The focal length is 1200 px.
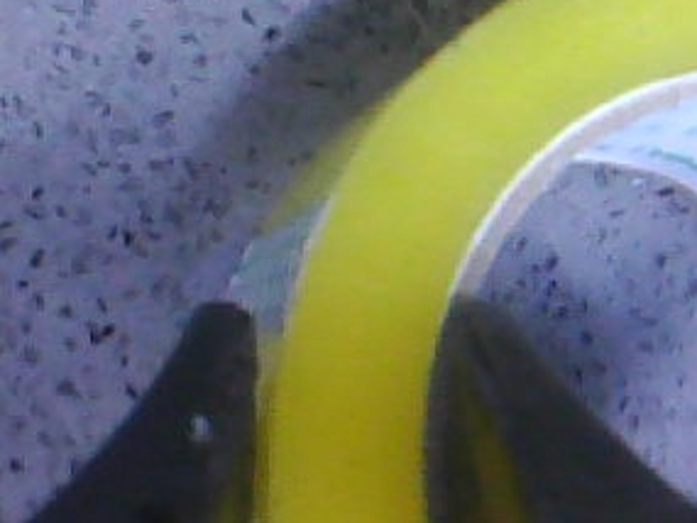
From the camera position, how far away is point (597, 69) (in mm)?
116

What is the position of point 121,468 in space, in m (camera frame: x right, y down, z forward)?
(-0.015, 0.014, 0.085)

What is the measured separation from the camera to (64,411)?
0.149 metres

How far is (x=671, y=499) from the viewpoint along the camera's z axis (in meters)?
0.082

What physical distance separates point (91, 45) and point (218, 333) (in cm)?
6.0

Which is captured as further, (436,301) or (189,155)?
(189,155)

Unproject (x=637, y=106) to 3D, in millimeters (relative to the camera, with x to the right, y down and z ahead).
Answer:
(28, -15, 118)

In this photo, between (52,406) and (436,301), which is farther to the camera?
(52,406)

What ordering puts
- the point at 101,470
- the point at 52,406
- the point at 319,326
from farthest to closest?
the point at 52,406 > the point at 319,326 > the point at 101,470

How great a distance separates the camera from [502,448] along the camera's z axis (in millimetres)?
88

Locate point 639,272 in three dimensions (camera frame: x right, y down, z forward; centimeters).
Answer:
(4.2, 0.1, 17.5)

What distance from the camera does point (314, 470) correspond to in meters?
0.104

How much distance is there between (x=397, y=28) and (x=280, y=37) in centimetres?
1.7

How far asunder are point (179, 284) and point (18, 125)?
0.092 ft

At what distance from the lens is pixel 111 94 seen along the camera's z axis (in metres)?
0.152

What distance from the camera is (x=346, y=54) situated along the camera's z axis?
6.38 inches

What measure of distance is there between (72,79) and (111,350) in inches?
1.35

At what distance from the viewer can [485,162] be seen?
0.112 meters

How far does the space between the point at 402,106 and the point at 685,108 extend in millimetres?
36

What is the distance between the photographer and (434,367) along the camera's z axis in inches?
3.97

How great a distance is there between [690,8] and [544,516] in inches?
2.43

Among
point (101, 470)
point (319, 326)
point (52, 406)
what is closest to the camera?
point (101, 470)
